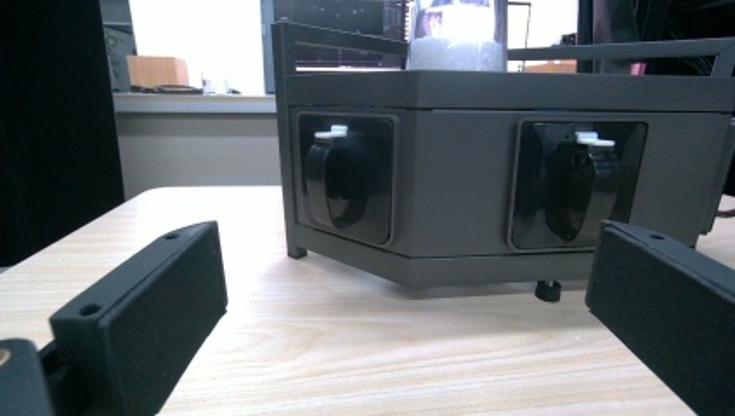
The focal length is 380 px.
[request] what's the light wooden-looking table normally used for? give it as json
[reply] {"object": "table", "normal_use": "holding things up on a flat surface to work on"}
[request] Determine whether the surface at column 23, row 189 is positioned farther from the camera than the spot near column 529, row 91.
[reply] yes
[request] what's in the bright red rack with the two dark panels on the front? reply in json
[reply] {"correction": "the rack with the two dark panels is dark grey, not bright red", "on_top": "a clear container with whitish stuff in the bottom"}
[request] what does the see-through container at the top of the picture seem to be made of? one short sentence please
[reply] it looks like clear glass or plastic.
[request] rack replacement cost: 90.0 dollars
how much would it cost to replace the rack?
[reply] 90.0 dollars
